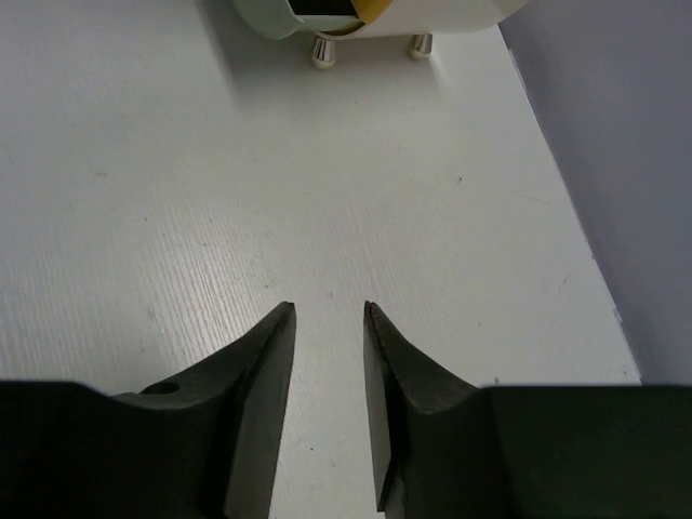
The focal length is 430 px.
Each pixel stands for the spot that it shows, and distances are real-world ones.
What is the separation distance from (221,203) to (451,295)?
0.224 m

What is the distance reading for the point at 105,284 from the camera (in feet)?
0.905

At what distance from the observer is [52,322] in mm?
258

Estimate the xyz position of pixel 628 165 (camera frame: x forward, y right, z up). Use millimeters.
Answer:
(493, 332, 118)

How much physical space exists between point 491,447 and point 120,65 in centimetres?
37.4

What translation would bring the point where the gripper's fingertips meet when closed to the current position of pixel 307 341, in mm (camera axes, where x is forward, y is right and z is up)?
(179, -24, -42)

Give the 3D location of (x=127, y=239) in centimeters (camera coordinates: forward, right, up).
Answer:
(28.9, -15.0, 1.8)

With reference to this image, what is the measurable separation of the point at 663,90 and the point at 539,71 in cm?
15.3

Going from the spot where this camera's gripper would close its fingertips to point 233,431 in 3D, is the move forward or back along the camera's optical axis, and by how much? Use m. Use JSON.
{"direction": "back", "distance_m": 0.081}

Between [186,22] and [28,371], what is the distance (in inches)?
11.40

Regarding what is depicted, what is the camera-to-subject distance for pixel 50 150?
0.281 m

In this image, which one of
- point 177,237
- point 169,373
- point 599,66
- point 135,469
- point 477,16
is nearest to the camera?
point 135,469

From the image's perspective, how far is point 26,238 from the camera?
263mm

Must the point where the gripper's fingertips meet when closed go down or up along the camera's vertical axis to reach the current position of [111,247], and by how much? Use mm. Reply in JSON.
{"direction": "up", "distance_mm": 29}

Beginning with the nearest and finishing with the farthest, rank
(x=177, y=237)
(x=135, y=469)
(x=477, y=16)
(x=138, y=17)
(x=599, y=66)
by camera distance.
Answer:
(x=135, y=469)
(x=177, y=237)
(x=138, y=17)
(x=477, y=16)
(x=599, y=66)

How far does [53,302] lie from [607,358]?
53.8cm

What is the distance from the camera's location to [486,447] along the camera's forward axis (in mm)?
37

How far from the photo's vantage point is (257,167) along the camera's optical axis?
1.136 feet

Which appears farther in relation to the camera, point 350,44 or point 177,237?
point 350,44

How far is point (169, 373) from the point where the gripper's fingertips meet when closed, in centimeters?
18.0

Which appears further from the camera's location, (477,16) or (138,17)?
(477,16)

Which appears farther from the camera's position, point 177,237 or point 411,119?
point 411,119

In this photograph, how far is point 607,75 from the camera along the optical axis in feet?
1.610

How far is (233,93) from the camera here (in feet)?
1.155

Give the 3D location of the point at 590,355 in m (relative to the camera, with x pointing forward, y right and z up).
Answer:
(0.472, 0.275, -0.100)

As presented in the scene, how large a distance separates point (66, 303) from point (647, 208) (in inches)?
22.75

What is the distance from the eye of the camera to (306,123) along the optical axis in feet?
1.239
